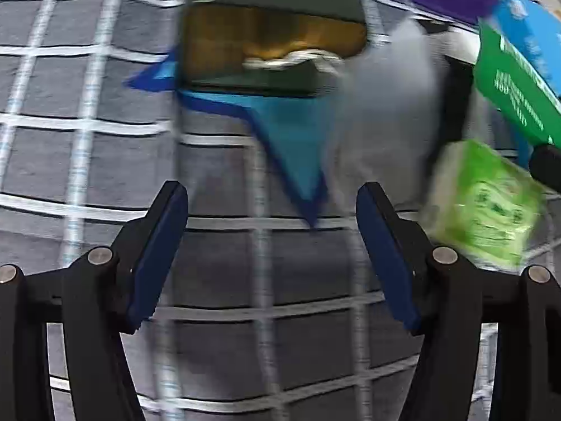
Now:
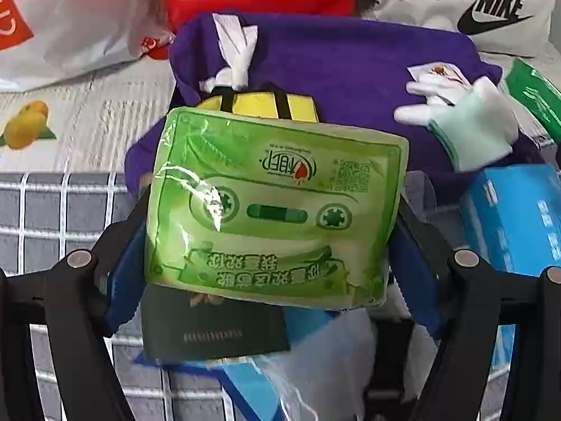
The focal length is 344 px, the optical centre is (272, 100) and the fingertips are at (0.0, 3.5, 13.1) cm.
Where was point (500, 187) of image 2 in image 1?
[526, 5]
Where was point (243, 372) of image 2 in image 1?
[280, 114]
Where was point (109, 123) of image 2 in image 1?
out of view
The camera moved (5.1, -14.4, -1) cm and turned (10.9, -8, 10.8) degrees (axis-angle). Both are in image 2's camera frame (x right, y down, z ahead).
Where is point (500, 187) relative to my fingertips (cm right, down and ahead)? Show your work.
In image 1: (526, 5)
Lens distortion: too large to triangulate
Estimated depth ~ 21.4 cm
Right of the camera ~ 17.4 cm
Down from the camera ~ 6.6 cm
Offset = (right, down, depth) - fingertips = (17.4, 6.6, 21.4) - (0.0, 3.5, 13.1) = (17.4, 3.1, 8.3) cm
Between the fingers? no
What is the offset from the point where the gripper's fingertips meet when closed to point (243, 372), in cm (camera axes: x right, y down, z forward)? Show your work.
In image 1: (280, 114)
Lens distortion: too large to triangulate
Estimated depth ~ 17.5 cm
Right of the camera ~ -1.9 cm
Down from the camera ~ 18.0 cm
Offset = (right, down, depth) - fingertips = (-1.9, 18.0, 17.5) - (0.0, 3.5, 13.1) = (-1.9, 14.5, 4.4) cm
Between the fingers? no
